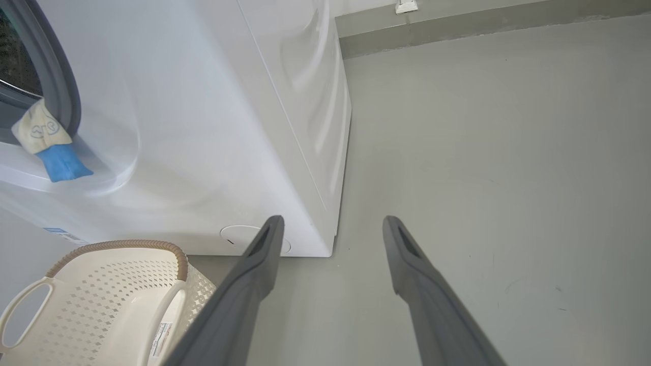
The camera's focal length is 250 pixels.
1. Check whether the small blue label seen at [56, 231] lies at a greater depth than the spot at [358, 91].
no
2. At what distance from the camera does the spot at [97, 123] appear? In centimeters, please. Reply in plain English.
Relative to the camera, the spot at [97, 123] sits at a depth of 23.7 cm.
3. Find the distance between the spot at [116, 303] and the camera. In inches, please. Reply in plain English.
The distance from the camera to the spot at [116, 303] is 17.0 in.
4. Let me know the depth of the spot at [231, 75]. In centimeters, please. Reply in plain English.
The distance from the camera to the spot at [231, 75] is 16.7 cm.
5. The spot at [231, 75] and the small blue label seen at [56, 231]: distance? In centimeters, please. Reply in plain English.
The actual distance between the spot at [231, 75] and the small blue label seen at [56, 231] is close to 55.5 cm.
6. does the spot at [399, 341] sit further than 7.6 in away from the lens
yes
